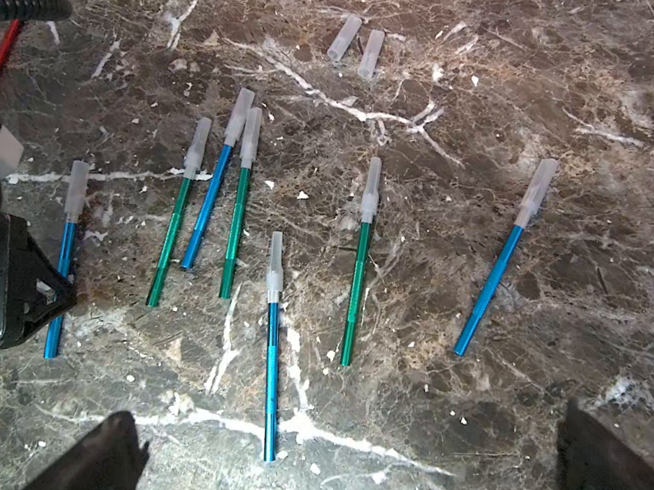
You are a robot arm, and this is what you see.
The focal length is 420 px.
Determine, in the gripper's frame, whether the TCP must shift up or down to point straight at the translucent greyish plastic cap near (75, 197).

Down

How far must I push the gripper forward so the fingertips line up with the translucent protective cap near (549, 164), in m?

About 0.219 m

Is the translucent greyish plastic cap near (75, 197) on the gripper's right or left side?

Left

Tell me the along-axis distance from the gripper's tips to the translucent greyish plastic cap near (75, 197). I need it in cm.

About 23.9 cm

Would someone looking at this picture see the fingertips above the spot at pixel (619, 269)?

No

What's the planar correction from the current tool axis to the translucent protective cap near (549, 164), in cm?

14.8 cm right, 2.9 cm down

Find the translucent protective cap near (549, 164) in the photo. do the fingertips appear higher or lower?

Lower

